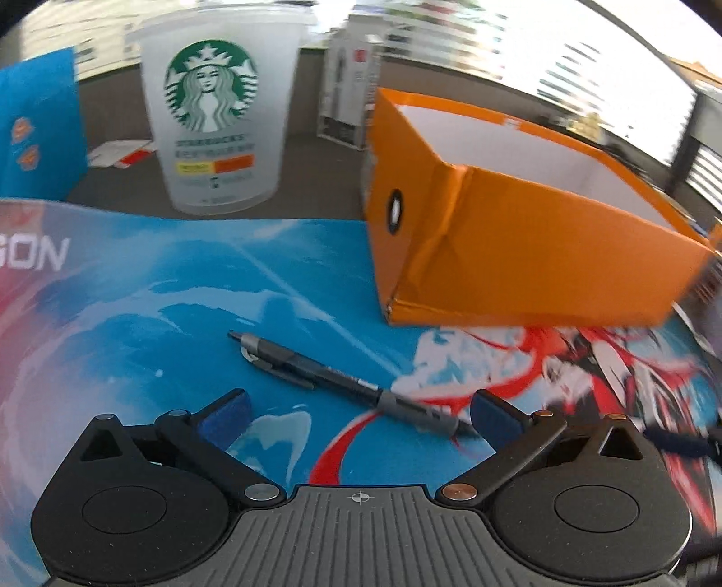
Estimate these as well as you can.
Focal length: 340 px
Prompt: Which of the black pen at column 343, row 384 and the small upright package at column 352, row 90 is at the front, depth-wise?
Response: black pen

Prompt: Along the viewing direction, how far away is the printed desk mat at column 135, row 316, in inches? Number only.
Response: 6.9

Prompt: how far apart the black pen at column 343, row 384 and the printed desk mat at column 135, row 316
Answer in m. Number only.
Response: 0.137

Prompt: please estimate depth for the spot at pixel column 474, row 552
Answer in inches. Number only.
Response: 1.6

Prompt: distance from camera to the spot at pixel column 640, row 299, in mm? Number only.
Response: 194

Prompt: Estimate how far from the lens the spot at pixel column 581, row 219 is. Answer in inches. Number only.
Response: 5.7

